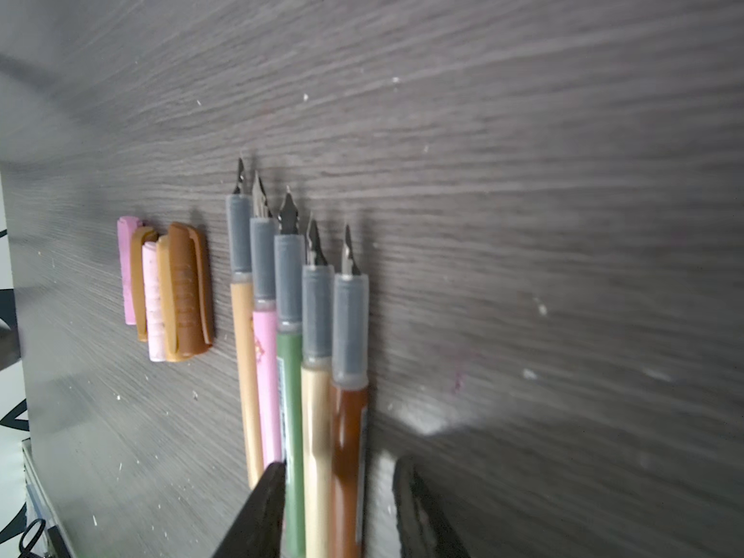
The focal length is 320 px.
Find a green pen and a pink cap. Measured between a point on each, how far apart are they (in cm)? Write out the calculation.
Green pen: at (290, 242), depth ~ 10.6 cm
Pink cap: at (129, 222), depth ~ 17.9 cm
Offset in the image plane ~ 10.3 cm
Depth offset = 17.9 - 10.6 = 7.3 cm
Straight-line distance = sqrt(offset in the image plane**2 + depth offset**2) = sqrt(10.3**2 + 7.3**2) = 12.6 cm
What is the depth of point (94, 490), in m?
0.31
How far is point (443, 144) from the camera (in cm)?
8.1
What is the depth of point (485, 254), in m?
0.08
